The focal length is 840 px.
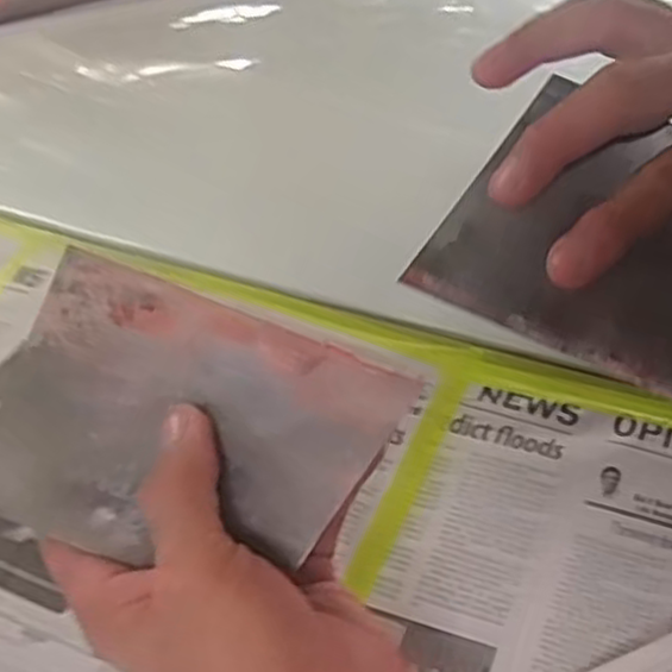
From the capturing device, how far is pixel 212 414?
0.32m

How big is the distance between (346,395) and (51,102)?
1032mm

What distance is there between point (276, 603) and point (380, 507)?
0.22 m

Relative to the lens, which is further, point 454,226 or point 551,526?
point 551,526

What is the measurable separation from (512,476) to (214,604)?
250mm

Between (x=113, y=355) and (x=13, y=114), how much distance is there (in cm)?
99.4

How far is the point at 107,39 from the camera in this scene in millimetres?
1306

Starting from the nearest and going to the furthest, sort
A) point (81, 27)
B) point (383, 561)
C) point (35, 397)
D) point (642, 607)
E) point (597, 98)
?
point (597, 98) → point (35, 397) → point (642, 607) → point (383, 561) → point (81, 27)

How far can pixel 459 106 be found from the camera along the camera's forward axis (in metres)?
1.37

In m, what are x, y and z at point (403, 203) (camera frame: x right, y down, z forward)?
(0.092, -0.169, 1.091)

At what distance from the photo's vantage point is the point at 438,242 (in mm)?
312

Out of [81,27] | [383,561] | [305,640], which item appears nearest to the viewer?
[305,640]

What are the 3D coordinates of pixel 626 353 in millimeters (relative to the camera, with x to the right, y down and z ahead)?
(104, 6, 289)

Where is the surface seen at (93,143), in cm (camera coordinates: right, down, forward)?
(-29.1, -24.1, 116.1)

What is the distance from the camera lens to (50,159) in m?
1.17

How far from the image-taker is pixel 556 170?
30.3cm

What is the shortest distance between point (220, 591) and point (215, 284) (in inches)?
14.24

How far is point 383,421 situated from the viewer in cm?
30.7

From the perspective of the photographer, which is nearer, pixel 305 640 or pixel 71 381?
pixel 305 640

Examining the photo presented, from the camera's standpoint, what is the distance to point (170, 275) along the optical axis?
61.9cm

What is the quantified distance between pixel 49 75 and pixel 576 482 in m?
1.10

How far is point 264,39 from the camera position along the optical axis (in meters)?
1.36

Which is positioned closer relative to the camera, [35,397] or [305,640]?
[305,640]
